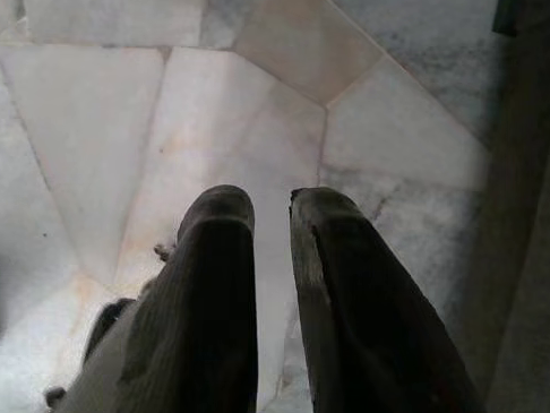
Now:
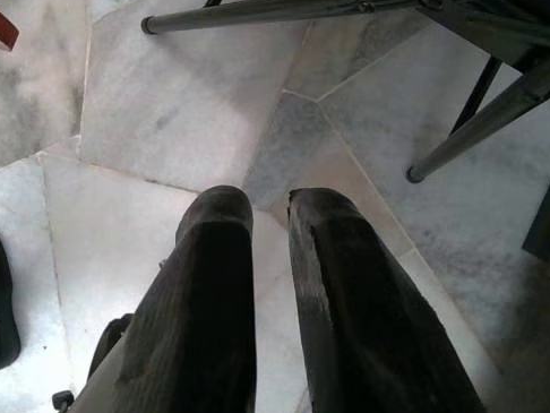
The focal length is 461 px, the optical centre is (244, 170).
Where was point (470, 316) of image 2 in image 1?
[455, 109]
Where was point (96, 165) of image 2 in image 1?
[51, 43]
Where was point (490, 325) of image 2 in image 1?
[477, 113]
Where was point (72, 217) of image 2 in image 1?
[40, 100]
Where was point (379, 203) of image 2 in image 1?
[341, 17]
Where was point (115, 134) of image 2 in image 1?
[62, 7]
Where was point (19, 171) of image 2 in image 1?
out of view
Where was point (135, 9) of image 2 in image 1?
out of view
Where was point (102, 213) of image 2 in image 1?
[68, 89]
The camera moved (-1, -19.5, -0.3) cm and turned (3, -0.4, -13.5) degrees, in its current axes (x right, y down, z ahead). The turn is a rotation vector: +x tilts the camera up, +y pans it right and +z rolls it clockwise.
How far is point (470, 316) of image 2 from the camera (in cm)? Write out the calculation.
Match in image 1: (455, 109)
Lens distortion: small
With the camera's turn undone = (455, 109) rotated by (-3, 0.4, 13.5) degrees = (464, 184)
Parallax in y = 184 - 316 = -132 px
Pixels from centre = 184 - 170 = 14 px
Depth = (focal length * move down - pixels from centre * move ahead) / parallax = (461 * (-19.5) - 14 * (-0.3)) / (-132) = (-8989.5 - (-4.2)) / (-132) = -8985.3 / (-132) = 68.1 cm
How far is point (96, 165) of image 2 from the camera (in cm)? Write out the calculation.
Match in image 1: (51, 43)
Lens distortion: small
With the camera's turn undone = (51, 43) rotated by (-3, 0.4, 13.5) degrees = (89, 29)
Parallax in y = 29 - 165 = -136 px
Pixels from centre = 29 - 170 = -141 px
Depth = (focal length * move down - pixels from centre * move ahead) / parallax = (461 * (-19.5) - (-141) * (-0.3)) / (-136) = (-8989.5 - 42.3) / (-136) = -9031.8 / (-136) = 66.4 cm
